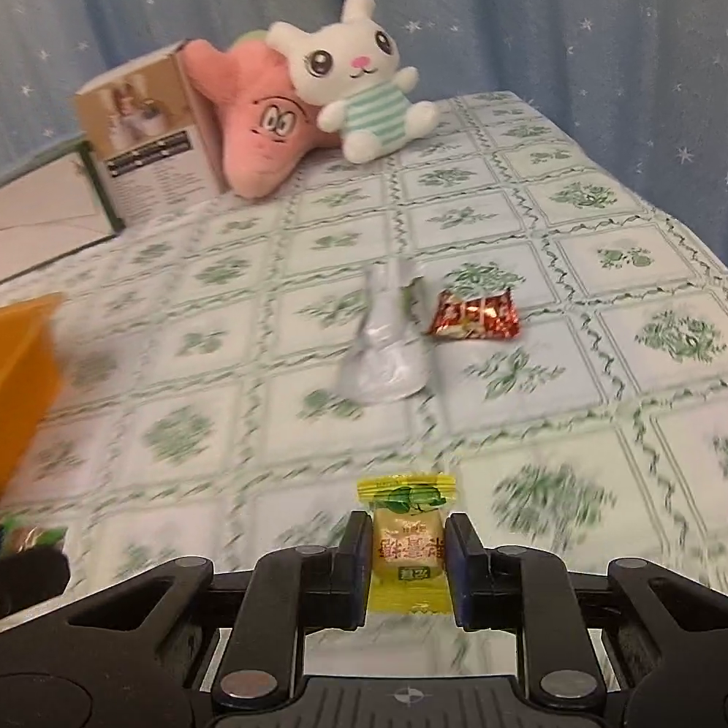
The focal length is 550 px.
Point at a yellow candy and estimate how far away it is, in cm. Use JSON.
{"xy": [410, 549], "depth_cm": 13.6}
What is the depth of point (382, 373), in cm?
29.6
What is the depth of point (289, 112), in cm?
52.3
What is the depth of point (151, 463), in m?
0.30
